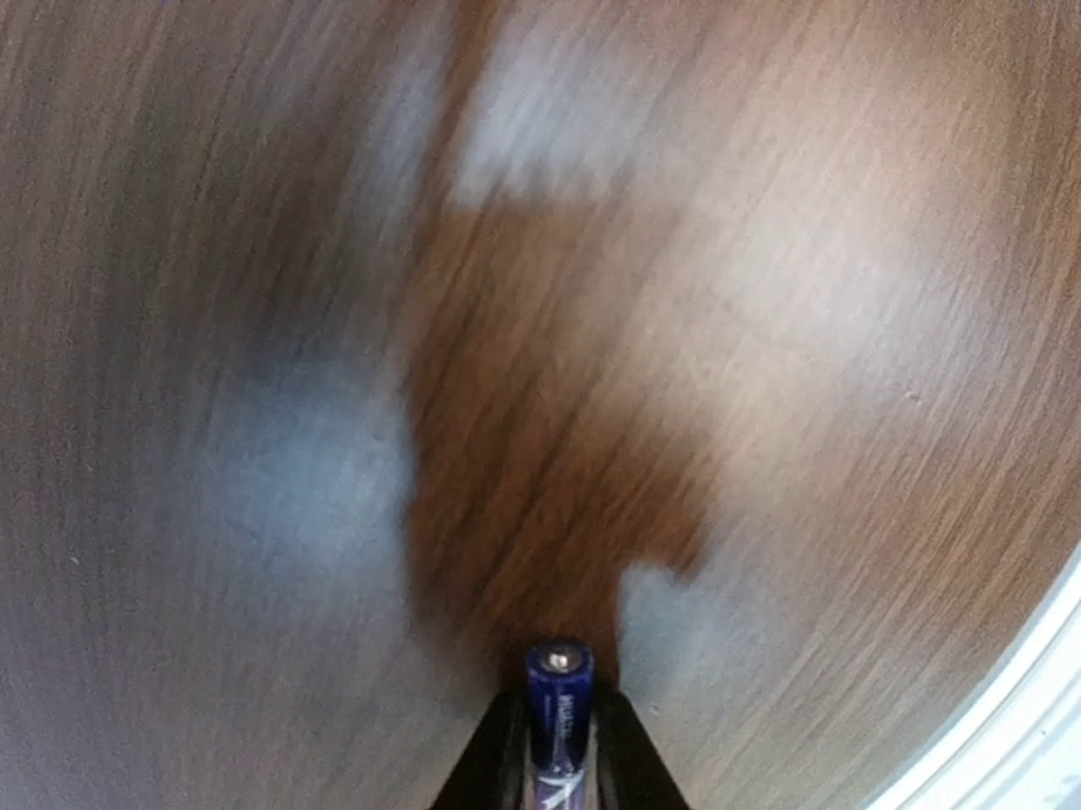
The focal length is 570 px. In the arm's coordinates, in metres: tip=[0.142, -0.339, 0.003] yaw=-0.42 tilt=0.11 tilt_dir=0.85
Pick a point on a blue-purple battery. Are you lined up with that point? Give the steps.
Blue-purple battery: pixel (558, 709)
Going straight down, the gripper lands at: (560, 716)
Gap right in the image ≈ 0.000 m
Gap up in the image ≈ 0.011 m
Image right, in the arm's axes = (cos(yaw), sin(yaw)) = (cos(-0.42), sin(-0.42)) = (0.913, -0.408)
Image up, in the arm's axes = (-sin(yaw), cos(yaw)) = (0.408, 0.913)
Move = gap right × image right + gap up × image up = 0.000 × (0.913, -0.408) + 0.011 × (0.408, 0.913) = (0.004, 0.010) m
New position = tip + move = (0.142, -0.339) + (0.004, 0.010) = (0.146, -0.329) m
Distance to move = √(0.004² + 0.010²) = 0.011 m
Lined up (within 0.02 m)? 0.011 < 0.02, so yes
